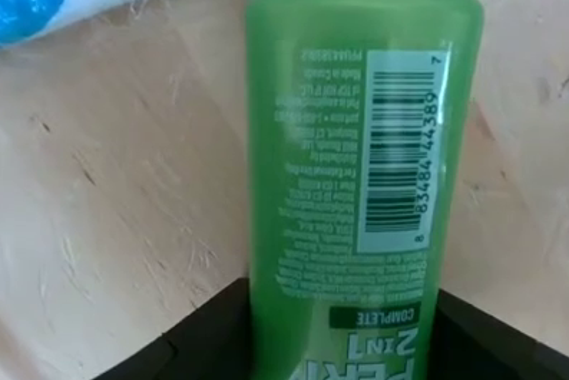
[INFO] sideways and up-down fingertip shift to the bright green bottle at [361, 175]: Right by 0cm, up by 4cm
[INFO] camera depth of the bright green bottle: 7cm
